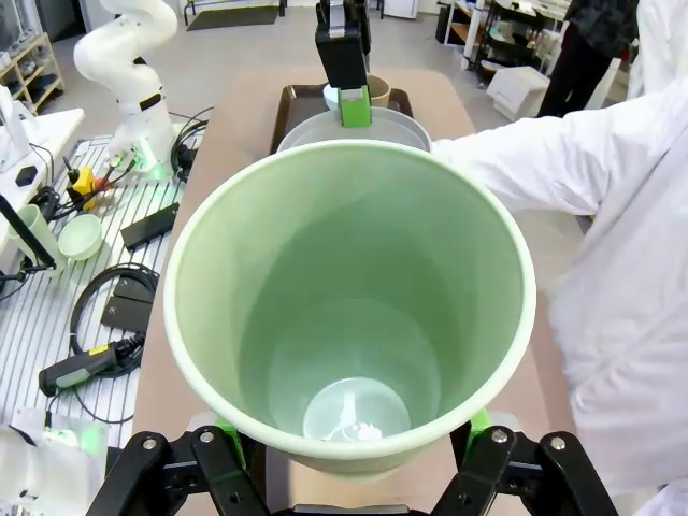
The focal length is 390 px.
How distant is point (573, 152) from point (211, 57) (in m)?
3.205

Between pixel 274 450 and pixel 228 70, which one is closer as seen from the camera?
pixel 274 450

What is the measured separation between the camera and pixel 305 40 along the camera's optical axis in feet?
9.802

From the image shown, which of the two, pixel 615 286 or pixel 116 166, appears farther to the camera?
pixel 116 166

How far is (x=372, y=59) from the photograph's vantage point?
110.69 inches

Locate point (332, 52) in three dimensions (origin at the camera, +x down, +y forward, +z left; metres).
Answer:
(-0.136, 0.219, 0.008)

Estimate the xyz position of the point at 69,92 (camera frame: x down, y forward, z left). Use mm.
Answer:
(-1547, 2565, 2429)

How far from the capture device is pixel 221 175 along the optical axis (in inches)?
26.92

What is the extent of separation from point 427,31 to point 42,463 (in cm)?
410.0

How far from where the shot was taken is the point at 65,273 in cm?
71.1

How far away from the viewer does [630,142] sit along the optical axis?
347 millimetres

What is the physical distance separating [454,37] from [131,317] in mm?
3552

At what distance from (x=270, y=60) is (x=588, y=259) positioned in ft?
9.627

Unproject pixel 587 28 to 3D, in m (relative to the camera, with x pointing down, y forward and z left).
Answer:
(-1.332, 1.560, -1.346)

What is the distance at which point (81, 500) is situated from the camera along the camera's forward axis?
0.434m

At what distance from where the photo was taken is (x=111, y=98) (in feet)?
8.060

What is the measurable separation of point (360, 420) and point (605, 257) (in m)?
0.426

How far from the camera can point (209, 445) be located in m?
0.090

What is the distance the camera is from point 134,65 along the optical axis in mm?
691

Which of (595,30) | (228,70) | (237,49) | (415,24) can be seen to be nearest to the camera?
(595,30)

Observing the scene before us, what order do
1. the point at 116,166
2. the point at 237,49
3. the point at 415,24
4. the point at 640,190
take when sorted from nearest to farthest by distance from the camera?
the point at 640,190 < the point at 116,166 < the point at 237,49 < the point at 415,24

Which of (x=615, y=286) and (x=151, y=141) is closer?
(x=615, y=286)

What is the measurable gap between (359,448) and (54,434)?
66.5 centimetres
